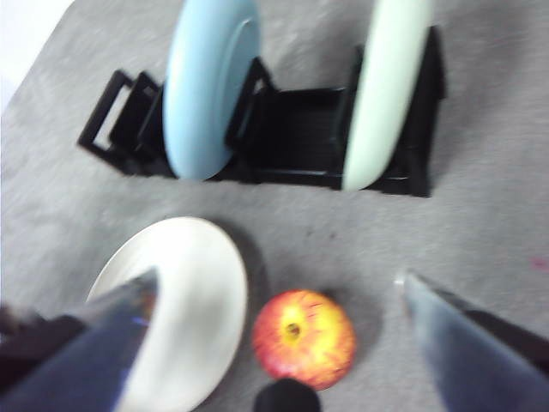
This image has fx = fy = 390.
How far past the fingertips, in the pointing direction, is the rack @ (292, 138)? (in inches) 12.2
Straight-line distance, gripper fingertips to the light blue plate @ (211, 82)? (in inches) 8.3
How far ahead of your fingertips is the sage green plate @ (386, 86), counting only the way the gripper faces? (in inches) 4.1
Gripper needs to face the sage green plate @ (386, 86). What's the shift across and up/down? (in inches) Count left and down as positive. [-2.3, -2.2]
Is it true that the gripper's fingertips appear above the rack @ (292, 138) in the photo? no
